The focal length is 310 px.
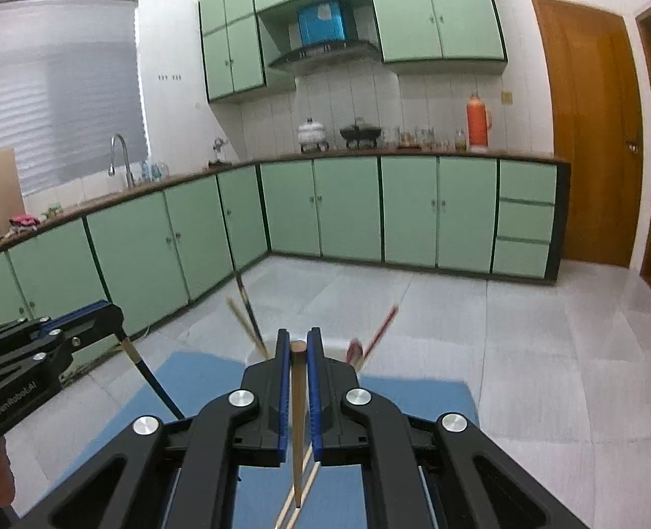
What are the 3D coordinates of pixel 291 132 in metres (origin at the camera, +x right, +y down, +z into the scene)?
(-0.288, -1.164, 2.559)

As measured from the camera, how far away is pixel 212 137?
2.41m

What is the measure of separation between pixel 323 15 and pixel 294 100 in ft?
2.77

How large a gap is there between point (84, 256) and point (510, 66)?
112.75 inches

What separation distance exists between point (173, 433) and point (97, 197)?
2.11m

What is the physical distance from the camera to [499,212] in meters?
1.59

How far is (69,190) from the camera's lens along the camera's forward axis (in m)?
1.37

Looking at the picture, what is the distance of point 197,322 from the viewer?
1627 millimetres

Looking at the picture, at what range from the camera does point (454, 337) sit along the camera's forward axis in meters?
1.34

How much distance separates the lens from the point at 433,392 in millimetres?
457

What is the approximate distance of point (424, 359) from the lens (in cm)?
123.2

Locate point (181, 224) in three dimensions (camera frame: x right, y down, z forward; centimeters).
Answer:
(-82.6, -22.9, 163.8)

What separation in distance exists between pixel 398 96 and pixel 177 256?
1.92m

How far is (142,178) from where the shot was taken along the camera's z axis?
183.7 centimetres

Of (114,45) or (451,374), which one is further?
(114,45)

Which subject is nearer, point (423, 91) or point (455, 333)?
point (455, 333)

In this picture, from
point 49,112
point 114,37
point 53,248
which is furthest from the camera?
point 114,37

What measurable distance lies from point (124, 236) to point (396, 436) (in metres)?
1.63

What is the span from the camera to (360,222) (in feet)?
6.69

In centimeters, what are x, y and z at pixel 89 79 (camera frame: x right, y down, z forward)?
(-151.2, -121.9, 130.4)

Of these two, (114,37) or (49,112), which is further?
(114,37)

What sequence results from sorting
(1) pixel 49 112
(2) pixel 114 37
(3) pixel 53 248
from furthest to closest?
(2) pixel 114 37
(1) pixel 49 112
(3) pixel 53 248

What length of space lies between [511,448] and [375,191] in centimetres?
159.4
